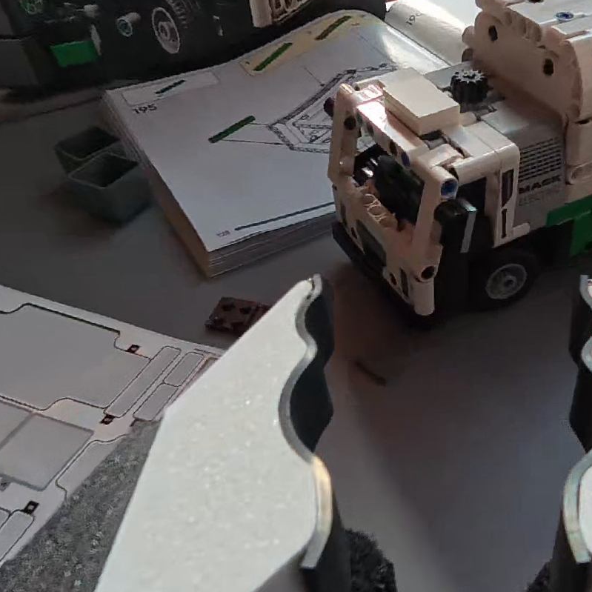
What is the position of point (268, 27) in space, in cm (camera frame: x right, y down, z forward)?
(-1.1, -17.1, 42.1)

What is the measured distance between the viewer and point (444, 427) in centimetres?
20.0

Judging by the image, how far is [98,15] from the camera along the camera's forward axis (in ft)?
1.27

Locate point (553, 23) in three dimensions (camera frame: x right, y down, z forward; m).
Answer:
(0.085, -0.090, 0.190)

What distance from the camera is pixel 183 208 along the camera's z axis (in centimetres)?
30.3

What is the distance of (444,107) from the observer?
19.4 cm

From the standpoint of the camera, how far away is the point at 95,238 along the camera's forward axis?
0.31 metres

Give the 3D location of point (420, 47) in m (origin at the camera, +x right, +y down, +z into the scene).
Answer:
(0.082, -0.157, 0.387)

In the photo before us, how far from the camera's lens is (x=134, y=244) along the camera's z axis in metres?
0.30

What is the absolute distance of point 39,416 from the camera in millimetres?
239

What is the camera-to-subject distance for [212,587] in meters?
0.07

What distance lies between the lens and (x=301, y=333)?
0.381 feet
